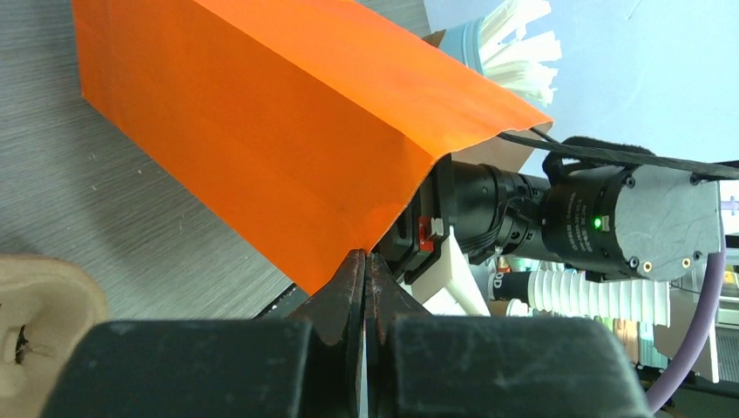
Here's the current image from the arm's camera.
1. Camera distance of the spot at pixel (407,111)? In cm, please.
Its depth is about 14.0 centimeters.
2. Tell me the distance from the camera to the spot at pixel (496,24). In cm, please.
46.6 centimeters.
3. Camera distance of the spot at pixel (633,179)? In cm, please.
17.0 centimeters.
